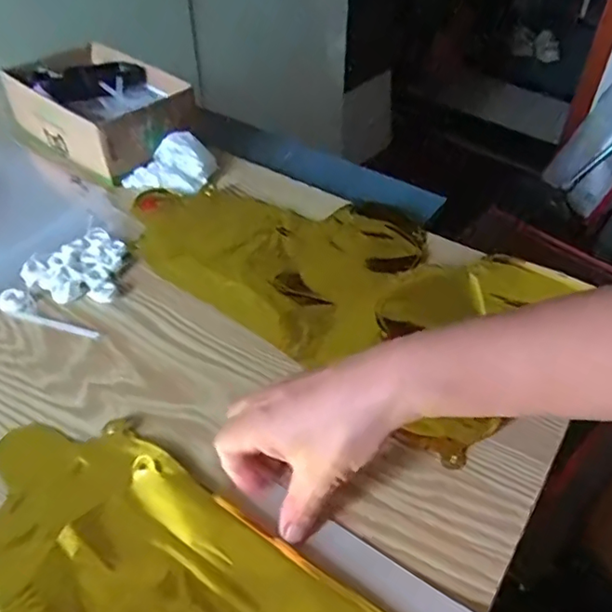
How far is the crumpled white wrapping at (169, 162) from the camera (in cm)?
59.9
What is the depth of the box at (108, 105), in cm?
64.1
